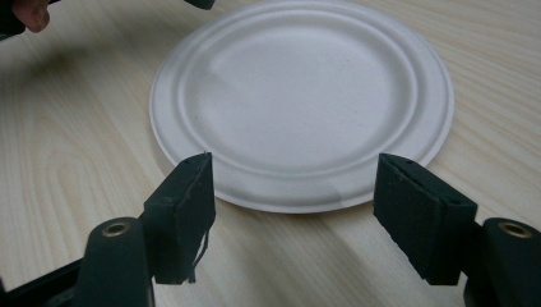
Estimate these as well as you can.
The scene depth at pixel column 451, row 15 is 8.3 inches.
From the viewpoint of this photo, pixel column 50, row 41 is 9.2 inches away.
Pixel column 52, row 113 sits deeper in the scene than pixel column 176, row 271, by 4.6 inches.
